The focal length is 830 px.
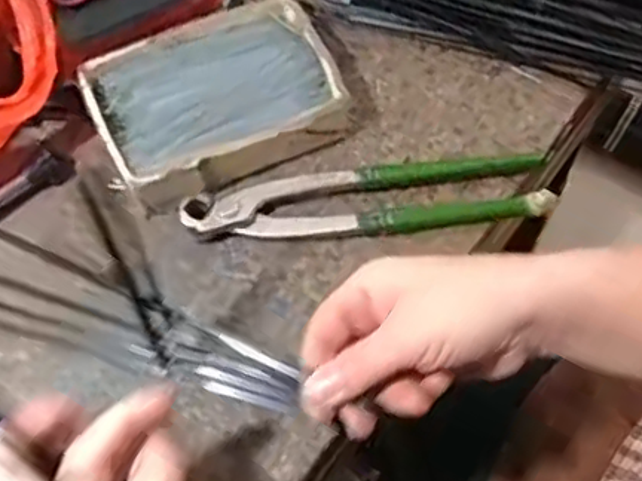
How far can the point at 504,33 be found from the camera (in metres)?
0.51

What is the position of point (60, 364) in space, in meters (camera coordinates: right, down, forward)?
(-0.130, 0.062, 0.424)

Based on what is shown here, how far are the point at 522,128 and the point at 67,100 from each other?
26.3cm

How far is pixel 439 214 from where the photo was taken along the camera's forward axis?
453mm

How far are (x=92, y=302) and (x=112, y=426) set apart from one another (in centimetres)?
12.2

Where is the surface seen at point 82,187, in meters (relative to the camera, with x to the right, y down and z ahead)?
(-0.131, -0.029, 0.468)

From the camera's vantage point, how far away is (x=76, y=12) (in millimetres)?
461

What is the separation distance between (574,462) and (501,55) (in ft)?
0.89

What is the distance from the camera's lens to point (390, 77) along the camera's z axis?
50.5 cm

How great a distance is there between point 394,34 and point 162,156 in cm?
16.9

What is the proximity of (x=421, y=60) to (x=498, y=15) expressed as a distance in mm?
56

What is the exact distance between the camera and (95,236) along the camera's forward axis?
0.45m

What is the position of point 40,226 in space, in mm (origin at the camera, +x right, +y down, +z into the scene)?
(-150, -7, 458)

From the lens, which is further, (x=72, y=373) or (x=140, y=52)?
(x=140, y=52)

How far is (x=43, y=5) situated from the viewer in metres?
0.44

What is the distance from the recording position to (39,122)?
1.600 feet

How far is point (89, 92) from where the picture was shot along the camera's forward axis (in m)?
0.46

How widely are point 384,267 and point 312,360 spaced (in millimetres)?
55

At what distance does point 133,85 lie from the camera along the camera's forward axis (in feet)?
1.52
